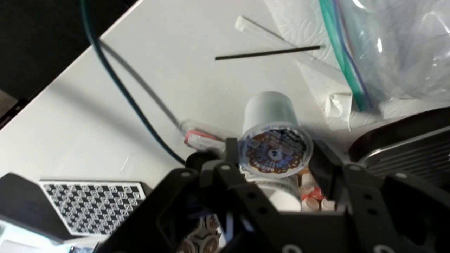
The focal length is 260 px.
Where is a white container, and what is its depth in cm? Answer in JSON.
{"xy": [275, 143], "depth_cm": 16.0}
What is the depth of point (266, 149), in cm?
16.2
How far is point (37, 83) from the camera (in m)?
1.758
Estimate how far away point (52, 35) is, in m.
1.460
